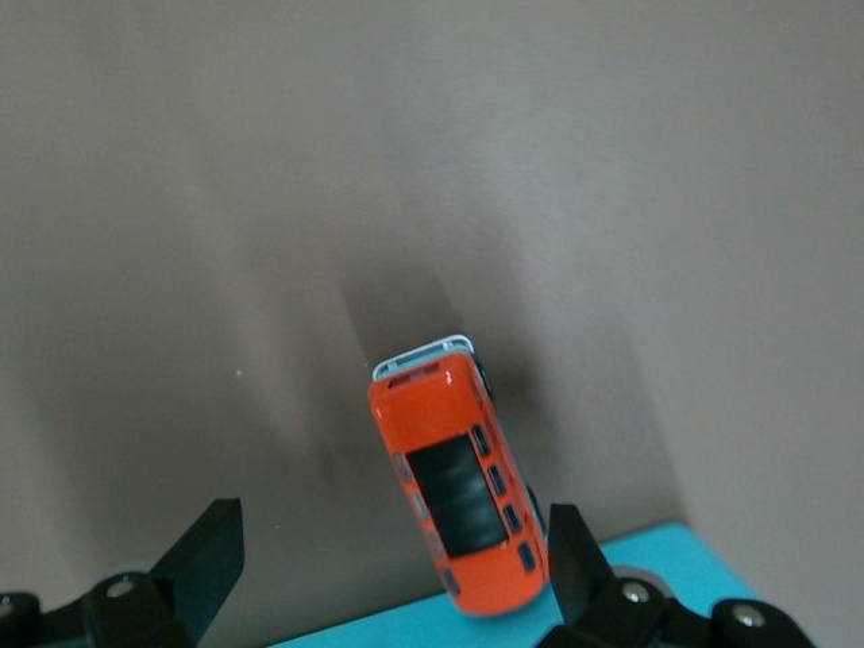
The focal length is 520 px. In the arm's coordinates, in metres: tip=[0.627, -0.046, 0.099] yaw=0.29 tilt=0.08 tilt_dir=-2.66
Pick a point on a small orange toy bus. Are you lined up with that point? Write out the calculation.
Small orange toy bus: at (429, 397)
Where the gripper would land: (416, 459)
Offset right in the picture ≈ 0.006 m
Offset up in the picture ≈ 0.025 m
Picture right, in the arm's axes = (cos(yaw), sin(yaw)) = (cos(0.29), sin(0.29)) = (0.958, 0.286)
Picture up, in the arm's axes = (-sin(yaw), cos(yaw)) = (-0.286, 0.958)
Move = offset right · picture right + offset up · picture up = 0.006 · (0.958, 0.286) + 0.025 · (-0.286, 0.958) = (-0.001, 0.026) m
New position = tip + move = (0.627, -0.046) + (-0.001, 0.026) = (0.626, -0.020) m
Length of the move = √((-0.001)² + 0.026²) = 0.026 m
Lined up (within 0.02 m)? 0.026 ≥ 0.02, so no
